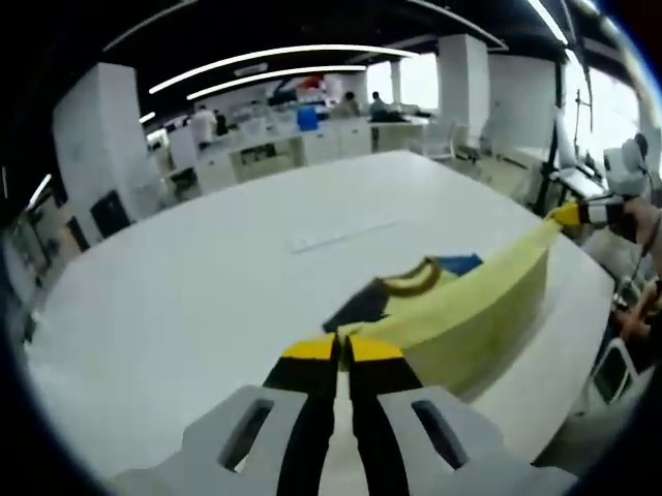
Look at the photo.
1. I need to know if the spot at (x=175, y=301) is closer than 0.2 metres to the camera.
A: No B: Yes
A
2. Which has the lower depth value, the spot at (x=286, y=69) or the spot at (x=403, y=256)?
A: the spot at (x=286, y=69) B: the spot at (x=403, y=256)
B
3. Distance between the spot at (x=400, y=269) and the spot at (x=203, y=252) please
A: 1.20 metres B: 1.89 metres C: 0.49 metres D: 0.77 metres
C
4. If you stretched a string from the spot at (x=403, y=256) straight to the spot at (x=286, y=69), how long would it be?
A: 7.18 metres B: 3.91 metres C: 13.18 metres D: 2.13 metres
A
